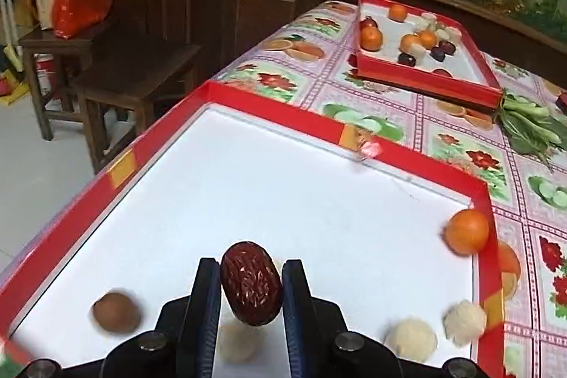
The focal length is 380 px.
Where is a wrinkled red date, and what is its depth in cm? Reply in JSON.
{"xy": [249, 278], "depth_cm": 11.7}
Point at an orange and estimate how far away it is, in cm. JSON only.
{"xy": [468, 229], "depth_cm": 22.9}
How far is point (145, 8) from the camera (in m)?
1.32
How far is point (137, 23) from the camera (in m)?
1.36
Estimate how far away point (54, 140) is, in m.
1.48
